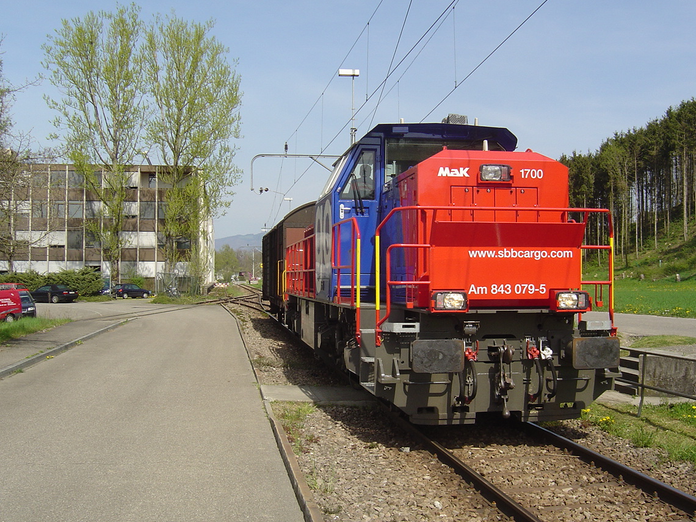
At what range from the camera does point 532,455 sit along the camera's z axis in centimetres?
607

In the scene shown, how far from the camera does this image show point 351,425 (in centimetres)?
753

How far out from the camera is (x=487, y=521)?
178 inches

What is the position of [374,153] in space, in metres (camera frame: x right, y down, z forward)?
(0.36, -1.45, 8.06)

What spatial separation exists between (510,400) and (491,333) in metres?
0.71

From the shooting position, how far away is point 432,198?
657 cm

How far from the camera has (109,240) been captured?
44504 mm

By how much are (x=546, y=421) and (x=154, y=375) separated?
7390mm

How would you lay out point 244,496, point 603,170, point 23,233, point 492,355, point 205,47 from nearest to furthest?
1. point 244,496
2. point 492,355
3. point 205,47
4. point 23,233
5. point 603,170

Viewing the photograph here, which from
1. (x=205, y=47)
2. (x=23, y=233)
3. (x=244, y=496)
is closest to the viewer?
(x=244, y=496)

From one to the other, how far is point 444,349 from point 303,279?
5.54m

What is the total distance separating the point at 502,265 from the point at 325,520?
315 cm

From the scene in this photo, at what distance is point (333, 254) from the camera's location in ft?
26.4

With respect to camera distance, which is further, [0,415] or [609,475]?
[0,415]

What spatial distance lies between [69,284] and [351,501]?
44.7m

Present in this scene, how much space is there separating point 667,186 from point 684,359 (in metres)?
63.2

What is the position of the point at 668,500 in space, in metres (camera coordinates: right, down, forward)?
(2.61, 1.95, 4.81)

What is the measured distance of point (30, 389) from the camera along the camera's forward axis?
9697 mm

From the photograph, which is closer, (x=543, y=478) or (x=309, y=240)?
(x=543, y=478)

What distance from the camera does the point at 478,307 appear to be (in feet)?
20.4

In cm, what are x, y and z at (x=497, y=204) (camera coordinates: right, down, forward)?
(168, -64, 664)

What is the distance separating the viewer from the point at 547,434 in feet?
21.7
